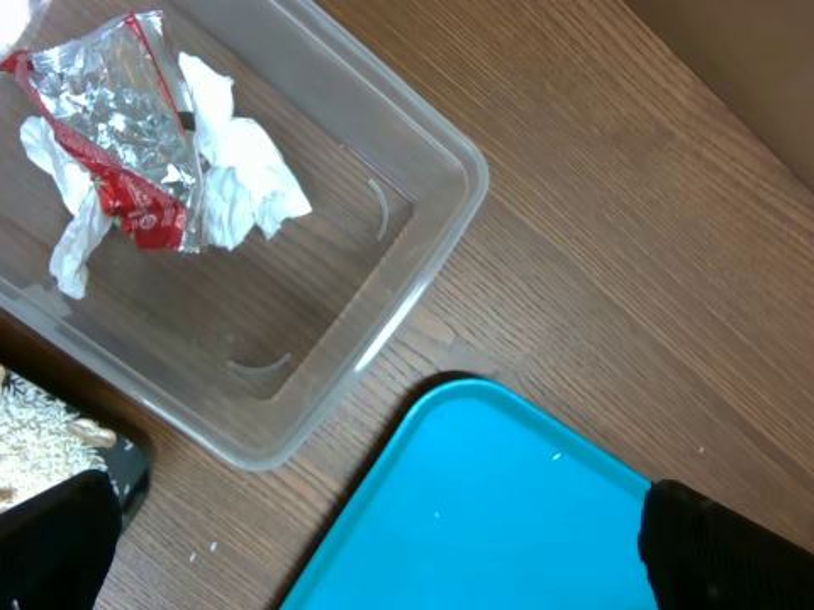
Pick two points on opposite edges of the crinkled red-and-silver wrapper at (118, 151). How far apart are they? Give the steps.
Physical size ≈ 10.7 cm
Endpoints: (79, 39), (152, 248)
Apparent size = √((152 - 79)² + (248 - 39)²) = 221 px
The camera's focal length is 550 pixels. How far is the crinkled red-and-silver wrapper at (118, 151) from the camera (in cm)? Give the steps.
Distance from the camera = focal length · physical size / apparent size = 550 · 10.7 / 221 = 26.6 cm
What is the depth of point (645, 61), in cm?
38.5
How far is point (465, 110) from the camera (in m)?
0.364
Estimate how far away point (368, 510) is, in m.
0.352
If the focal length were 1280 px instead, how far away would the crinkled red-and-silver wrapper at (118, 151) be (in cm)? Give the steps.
Distance from the camera = focal length · physical size / apparent size = 1280 · 10.7 / 221 = 62.0 cm
